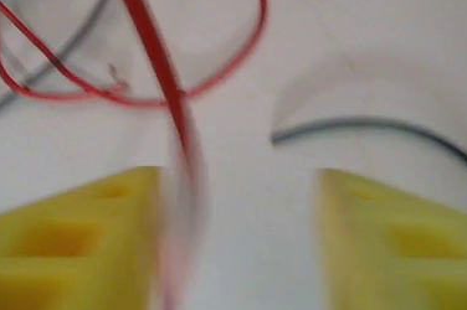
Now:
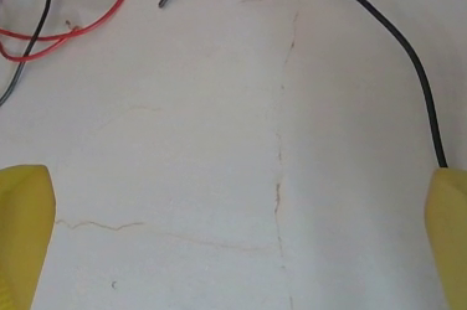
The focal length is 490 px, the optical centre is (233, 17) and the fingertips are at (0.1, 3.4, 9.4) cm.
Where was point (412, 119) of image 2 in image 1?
out of view
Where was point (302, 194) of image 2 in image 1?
out of view
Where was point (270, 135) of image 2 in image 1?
out of view
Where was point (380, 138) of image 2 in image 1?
out of view
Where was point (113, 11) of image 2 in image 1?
[189, 96]
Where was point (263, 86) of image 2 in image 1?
out of view
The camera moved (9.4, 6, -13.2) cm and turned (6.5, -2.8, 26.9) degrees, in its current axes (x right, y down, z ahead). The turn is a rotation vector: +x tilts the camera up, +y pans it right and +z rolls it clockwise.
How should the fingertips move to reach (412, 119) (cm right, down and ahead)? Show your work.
Same point in image 1: out of view, so can't triangulate
Estimated depth: about 21.5 cm
Right of the camera = (x - centre x) * depth / focal length = (412 - 233) * 21.5 / 490 = 7.9 cm
Down from the camera = (y - centre y) * depth / focal length = (119 - 17) * 21.5 / 490 = 4.5 cm
From the fingertips = (right, down, depth) - fingertips = (7.9, 4.5, 21.5) - (0.1, 3.4, 9.4) = (7.8, 1.1, 12.1) cm
Would the fingertips close on that exact spot? no
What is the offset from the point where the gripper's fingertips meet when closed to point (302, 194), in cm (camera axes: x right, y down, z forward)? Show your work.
Same point in image 1: out of view, so can't triangulate
Estimated depth: about 22.3 cm
Right of the camera = (x - centre x) * depth / focal length = (302 - 233) * 22.3 / 490 = 3.1 cm
Down from the camera = (y - centre y) * depth / focal length = (194 - 17) * 22.3 / 490 = 8.1 cm
From the fingertips = (right, down, depth) - fingertips = (3.1, 8.1, 22.3) - (0.1, 3.4, 9.4) = (3.0, 4.7, 12.9) cm
Would the fingertips close on that exact spot? no
